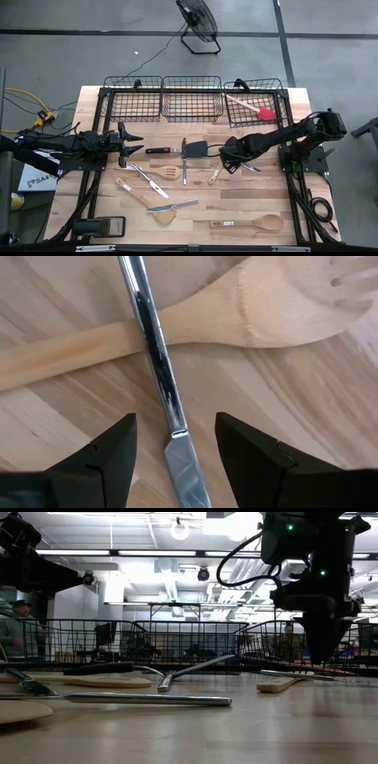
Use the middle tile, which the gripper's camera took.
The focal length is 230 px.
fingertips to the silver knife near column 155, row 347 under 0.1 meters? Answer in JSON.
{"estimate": true}
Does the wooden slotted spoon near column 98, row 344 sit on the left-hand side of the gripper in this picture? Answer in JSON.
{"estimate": true}
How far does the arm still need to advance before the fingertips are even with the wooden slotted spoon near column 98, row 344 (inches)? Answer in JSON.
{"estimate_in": 1.1}
